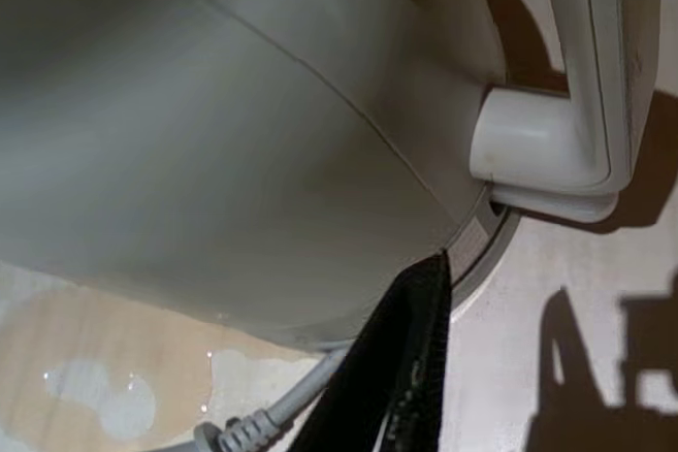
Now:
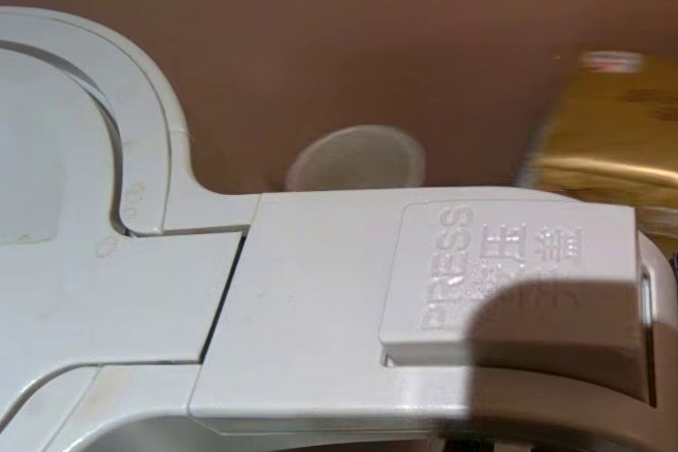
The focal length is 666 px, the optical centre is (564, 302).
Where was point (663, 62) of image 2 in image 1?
out of view
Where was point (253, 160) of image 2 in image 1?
out of view
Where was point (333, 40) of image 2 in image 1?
out of view
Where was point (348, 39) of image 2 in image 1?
out of view
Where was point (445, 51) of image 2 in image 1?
out of view
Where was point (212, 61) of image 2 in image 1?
out of view
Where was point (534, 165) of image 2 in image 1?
out of view
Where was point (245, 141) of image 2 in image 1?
out of view
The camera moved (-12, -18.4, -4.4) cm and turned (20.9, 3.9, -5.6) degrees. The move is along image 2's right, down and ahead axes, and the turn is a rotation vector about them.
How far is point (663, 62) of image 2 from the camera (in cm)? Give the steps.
Same point in image 1: out of view, so can't triangulate
Depth by eye ≈ 33.1 cm
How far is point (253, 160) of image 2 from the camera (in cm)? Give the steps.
Same point in image 1: out of view, so can't triangulate
Depth by eye ≈ 46.3 cm
